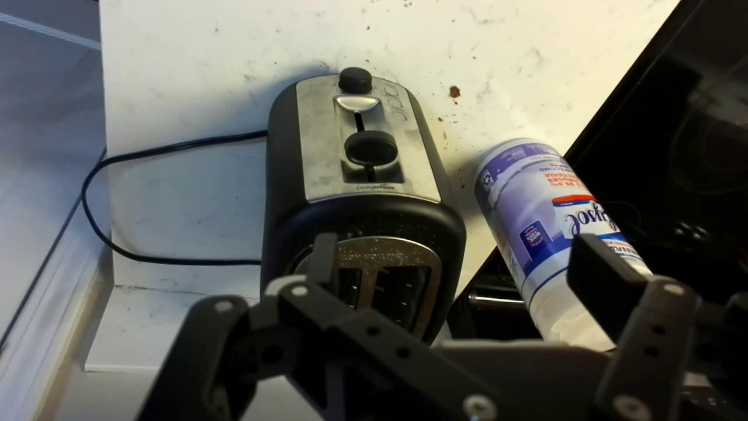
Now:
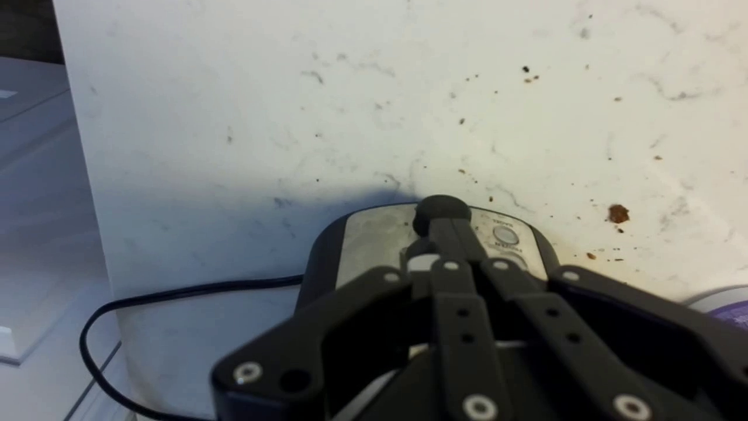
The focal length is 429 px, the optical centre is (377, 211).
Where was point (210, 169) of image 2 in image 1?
[199, 51]
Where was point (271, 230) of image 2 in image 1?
[240, 99]
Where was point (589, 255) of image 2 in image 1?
[439, 118]
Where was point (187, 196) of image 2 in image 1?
[180, 71]
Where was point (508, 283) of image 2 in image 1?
on the gripper
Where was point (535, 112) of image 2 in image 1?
[410, 25]
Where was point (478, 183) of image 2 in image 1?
[377, 69]
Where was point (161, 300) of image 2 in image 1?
[151, 153]
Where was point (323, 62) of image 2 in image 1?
out of view
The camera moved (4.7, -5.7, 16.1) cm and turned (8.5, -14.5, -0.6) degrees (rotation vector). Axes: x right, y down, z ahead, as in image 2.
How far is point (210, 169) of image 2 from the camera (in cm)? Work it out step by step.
Match in image 1: (199, 51)
Lens distortion: small
Corrected for the turn = (199, 51) rotated by (-8.5, 14.5, 0.6) degrees = (322, 127)
Shift in x = 322 - 210 = 112 px
Pixels from centre = 322 - 377 = -55 px
Depth = (focal length * move right - pixels from centre * move ahead) / shift = (429 * 4.7 - (-55) * 16.1) / 112 = (2016.3 - (-885.5)) / 112 = 2901.8 / 112 = 25.9 cm
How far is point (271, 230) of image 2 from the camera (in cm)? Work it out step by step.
Match in image 1: (240, 99)
Lens distortion: small
Corrected for the turn = (240, 99) rotated by (-8.5, 14.5, 0.6) degrees = (356, 168)
Shift in x = 356 - 271 = 85 px
Pixels from centre = 356 - 377 = -21 px
Depth = (focal length * move right - pixels from centre * move ahead) / shift = (429 * 4.7 - (-21) * 16.1) / 85 = (2016.3 - (-338.1)) / 85 = 2354.4 / 85 = 27.7 cm
